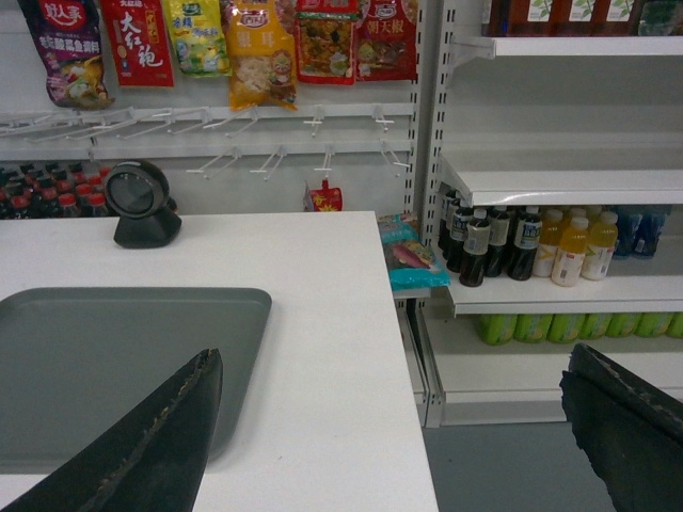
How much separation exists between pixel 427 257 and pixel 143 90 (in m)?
0.829

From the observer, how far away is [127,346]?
471 mm

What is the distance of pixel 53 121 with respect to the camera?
107.9 cm

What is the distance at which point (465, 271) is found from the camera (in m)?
1.092

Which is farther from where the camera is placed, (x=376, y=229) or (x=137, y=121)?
(x=137, y=121)

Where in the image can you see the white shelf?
(566, 181)

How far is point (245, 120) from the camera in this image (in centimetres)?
111.7

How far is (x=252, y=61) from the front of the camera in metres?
1.010

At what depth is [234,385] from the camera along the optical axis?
0.419 m

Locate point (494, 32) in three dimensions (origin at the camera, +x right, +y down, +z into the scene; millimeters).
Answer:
(307, -490, 899)

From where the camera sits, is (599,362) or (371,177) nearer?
(599,362)

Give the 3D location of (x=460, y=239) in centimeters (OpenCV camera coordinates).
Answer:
(28.4, -6.1, 109.3)

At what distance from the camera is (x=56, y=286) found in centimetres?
58.5

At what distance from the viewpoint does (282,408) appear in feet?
1.313

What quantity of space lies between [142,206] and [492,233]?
0.791m

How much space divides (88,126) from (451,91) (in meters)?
0.951

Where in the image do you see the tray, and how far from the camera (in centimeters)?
(108,364), 44.6 centimeters

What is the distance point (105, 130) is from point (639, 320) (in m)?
1.603
